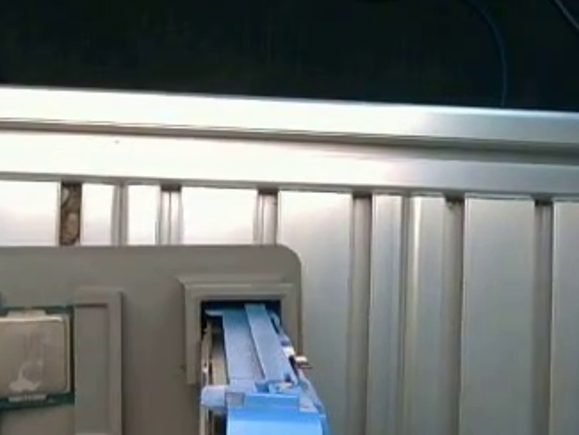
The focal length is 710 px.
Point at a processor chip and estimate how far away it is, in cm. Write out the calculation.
Pixel: (27, 350)
Opposite edges: (23, 309), (26, 403)
Size in pixels = √((26 − 23)² + (403 − 309)²) = 94 px
Physical size ≈ 3.4 cm
Depth = focal length × physical size ÷ size in pixels = 710 × 3.4 ÷ 94 = 25.7 cm
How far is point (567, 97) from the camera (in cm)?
117.3
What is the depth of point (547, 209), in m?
0.300
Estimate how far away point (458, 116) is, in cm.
29.5
